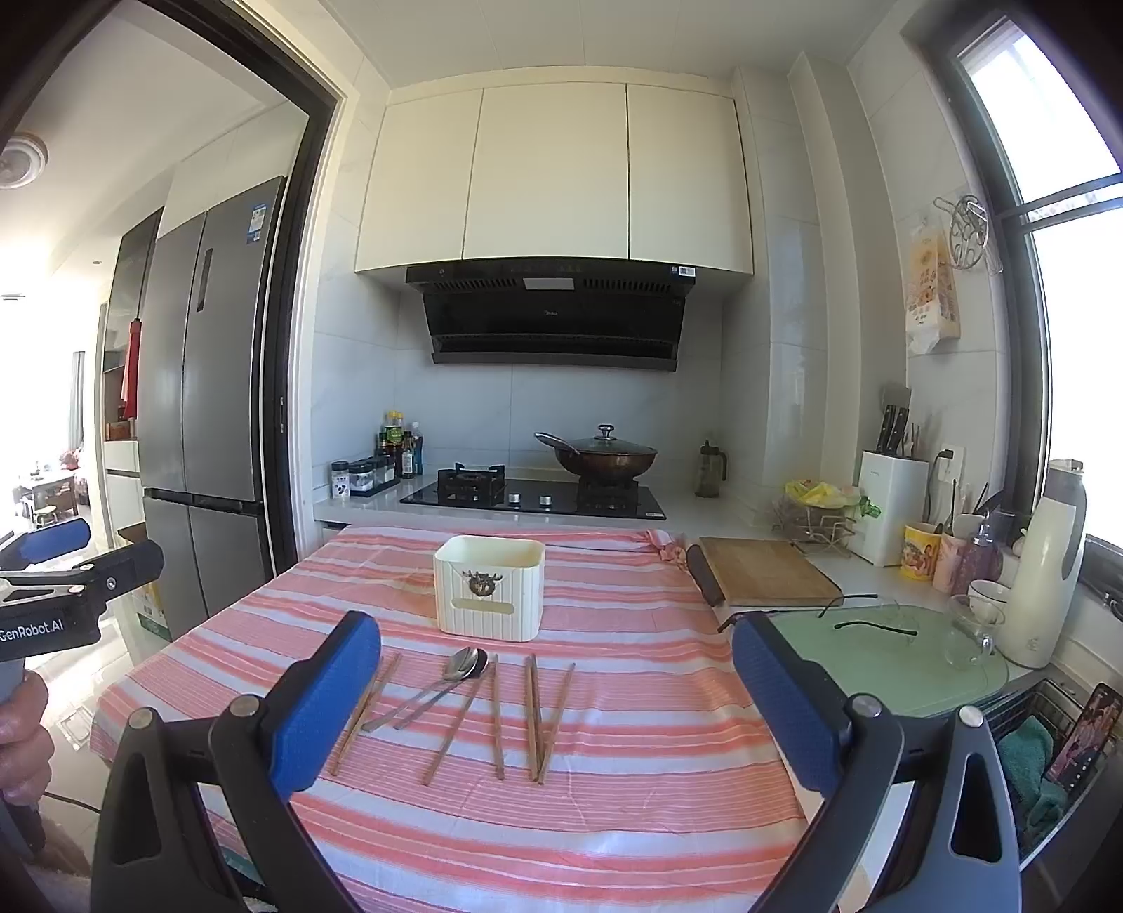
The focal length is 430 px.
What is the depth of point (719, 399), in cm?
150.7
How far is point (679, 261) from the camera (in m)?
1.11
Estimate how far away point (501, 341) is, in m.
1.46
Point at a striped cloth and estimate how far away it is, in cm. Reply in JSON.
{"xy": [665, 803], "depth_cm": 32.2}
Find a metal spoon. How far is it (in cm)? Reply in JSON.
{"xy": [457, 667], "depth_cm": 53.3}
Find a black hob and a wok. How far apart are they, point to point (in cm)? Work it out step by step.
Black hob: at (485, 489), depth ≈ 133.1 cm
Wok: at (606, 461), depth ≈ 121.1 cm
Offset in the image plane ≈ 36.9 cm
Depth offset = 133.1 - 121.1 = 12.0 cm
Total distance = sqrt(offset in the image plane^2 + depth offset^2) = sqrt(36.9^2 + 12.0^2) = 38.8 cm
